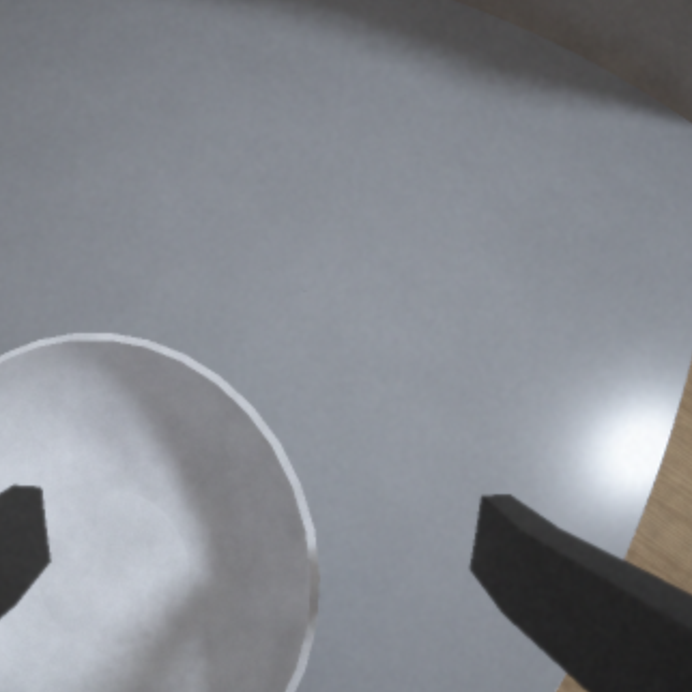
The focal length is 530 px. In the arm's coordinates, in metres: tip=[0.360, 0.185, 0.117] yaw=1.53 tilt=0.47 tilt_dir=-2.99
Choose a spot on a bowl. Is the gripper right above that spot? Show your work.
Bowl: at (134, 577)
Going straight down, the gripper lands at: (280, 544)
Error right in the picture ≈ -0.067 m
Error up in the picture ≈ -0.017 m
Picture right, in the arm's axes = (cos(yaw), sin(yaw)) = (cos(1.53), sin(1.53)) = (0.041, 0.999)
Picture up, in the arm's axes = (-sin(yaw), cos(yaw)) = (-0.999, 0.041)
Move = error right × picture right + error up × picture up = -0.067 × (0.041, 0.999) + (-0.017) × (-0.999, 0.041) = (0.014, -0.068) m
Goal = tip + move = (0.360, 0.185) + (0.014, -0.068) = (0.374, 0.117) m
Length of the move = √(0.014² + (-0.068)²) = 0.069 m
Lined up (within 0.02 m)? 0.069 ≥ 0.02, so no
